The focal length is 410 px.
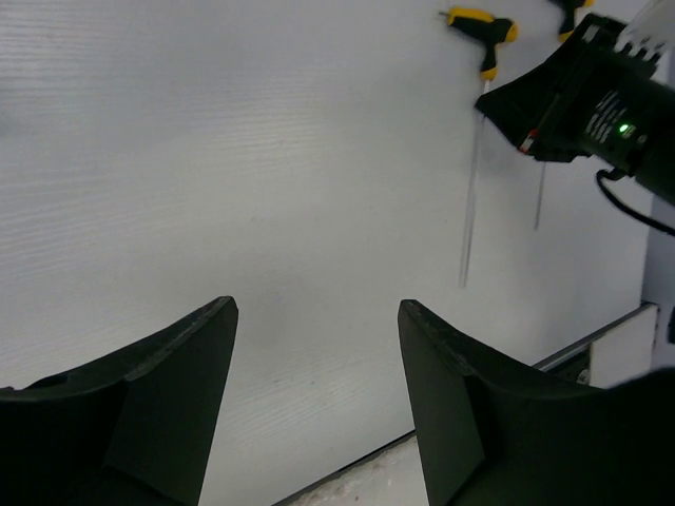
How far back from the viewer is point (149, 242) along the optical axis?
273 mm

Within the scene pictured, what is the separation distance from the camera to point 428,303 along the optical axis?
0.412 m

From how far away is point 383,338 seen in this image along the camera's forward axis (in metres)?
0.392

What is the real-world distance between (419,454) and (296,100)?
385 millimetres

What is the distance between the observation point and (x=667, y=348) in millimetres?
673

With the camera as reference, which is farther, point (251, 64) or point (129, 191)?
point (251, 64)

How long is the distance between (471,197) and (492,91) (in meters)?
0.099

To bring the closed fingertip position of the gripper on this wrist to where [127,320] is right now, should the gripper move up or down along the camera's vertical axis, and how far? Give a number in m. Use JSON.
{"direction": "down", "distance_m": 0.024}

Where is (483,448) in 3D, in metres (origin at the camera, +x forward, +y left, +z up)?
(0.069, -0.026, -0.032)

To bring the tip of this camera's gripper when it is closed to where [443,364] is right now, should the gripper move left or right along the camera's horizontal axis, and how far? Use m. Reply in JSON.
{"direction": "right", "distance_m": 0.030}

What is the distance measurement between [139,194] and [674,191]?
1.090ft

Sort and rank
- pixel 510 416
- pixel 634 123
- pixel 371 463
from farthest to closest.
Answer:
pixel 371 463 > pixel 634 123 > pixel 510 416

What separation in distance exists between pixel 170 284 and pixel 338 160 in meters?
0.157

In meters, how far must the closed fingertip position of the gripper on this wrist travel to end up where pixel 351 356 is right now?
0.240

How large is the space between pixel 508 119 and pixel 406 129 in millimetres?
87

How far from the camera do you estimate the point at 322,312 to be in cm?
35.1

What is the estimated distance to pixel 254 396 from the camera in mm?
337

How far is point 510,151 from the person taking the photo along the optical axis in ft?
1.388

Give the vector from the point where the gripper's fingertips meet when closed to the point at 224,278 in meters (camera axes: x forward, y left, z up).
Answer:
(0.154, 0.075, 0.003)

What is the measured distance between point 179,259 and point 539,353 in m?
0.461

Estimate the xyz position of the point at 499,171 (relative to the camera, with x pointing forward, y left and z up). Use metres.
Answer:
(0.421, -0.170, 0.091)

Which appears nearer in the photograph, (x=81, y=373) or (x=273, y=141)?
(x=81, y=373)

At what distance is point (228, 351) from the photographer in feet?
0.459

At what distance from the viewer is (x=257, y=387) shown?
33.7 centimetres

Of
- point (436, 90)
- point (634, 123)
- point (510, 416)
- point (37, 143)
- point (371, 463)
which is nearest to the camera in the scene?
point (510, 416)

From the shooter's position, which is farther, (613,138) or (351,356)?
(351,356)

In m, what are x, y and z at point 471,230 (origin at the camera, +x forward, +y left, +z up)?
(0.420, -0.141, 0.030)
